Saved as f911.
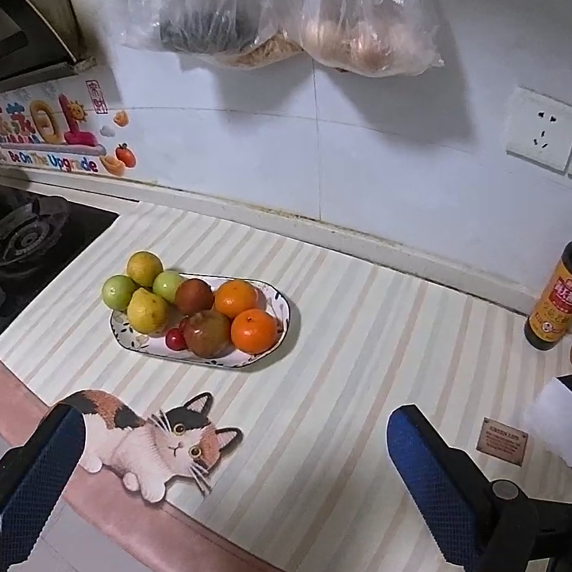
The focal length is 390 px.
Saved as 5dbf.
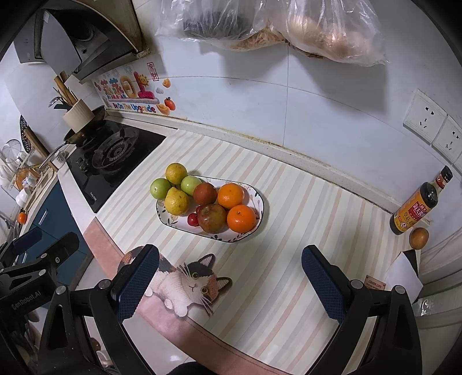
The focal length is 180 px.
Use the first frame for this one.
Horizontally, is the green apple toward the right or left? left
